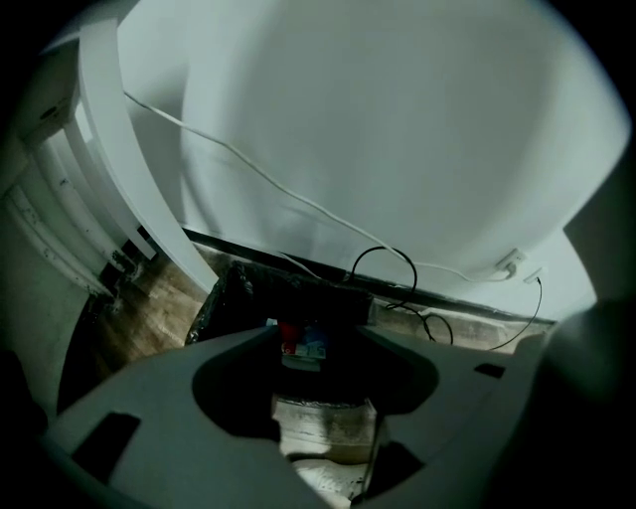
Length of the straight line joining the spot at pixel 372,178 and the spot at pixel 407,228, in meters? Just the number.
0.145
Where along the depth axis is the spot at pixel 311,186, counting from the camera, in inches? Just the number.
11.7
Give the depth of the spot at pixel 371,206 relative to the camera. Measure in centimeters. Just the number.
30.0
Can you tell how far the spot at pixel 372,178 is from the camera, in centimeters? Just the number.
25.4
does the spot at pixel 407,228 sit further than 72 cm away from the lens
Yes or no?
No
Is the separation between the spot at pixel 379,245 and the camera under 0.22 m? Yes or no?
No
